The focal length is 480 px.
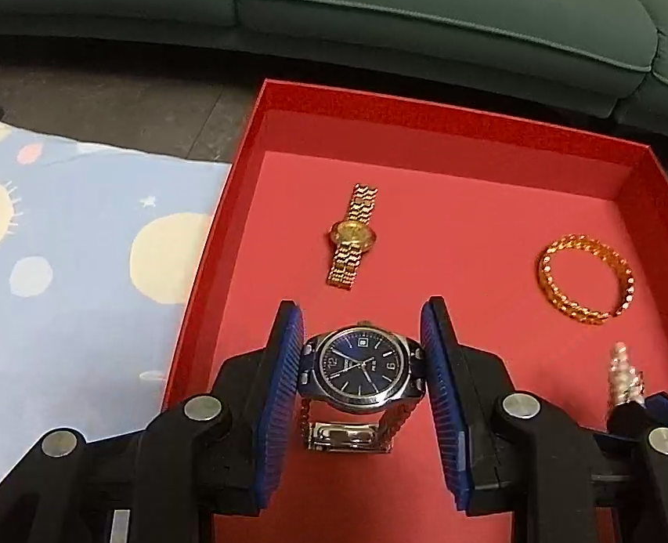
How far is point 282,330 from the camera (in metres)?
0.110

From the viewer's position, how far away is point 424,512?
0.167 m

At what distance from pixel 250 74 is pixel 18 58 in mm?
616

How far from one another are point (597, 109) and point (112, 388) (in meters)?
0.856

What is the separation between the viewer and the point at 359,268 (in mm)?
232

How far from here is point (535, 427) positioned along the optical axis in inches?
2.86

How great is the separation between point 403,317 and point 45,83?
1046 mm

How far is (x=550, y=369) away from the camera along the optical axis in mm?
207

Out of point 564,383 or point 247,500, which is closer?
point 247,500

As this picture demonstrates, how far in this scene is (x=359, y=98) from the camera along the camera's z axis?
0.788 ft

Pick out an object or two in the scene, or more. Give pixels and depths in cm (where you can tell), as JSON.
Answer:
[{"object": "gold bangle", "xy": [586, 281]}, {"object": "gold watch", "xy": [353, 236], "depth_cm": 23.2}, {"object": "blue dial", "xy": [361, 369], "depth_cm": 11.0}]

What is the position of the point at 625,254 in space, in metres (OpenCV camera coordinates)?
(0.172, -0.005, 0.253)

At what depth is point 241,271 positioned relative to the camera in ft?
0.729

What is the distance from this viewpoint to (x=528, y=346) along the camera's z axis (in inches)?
8.43

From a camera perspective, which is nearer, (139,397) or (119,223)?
(139,397)

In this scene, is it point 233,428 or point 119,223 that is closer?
point 233,428

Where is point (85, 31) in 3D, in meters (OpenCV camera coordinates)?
(-0.452, -0.404, 0.705)

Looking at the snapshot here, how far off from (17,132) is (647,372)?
1.291 ft
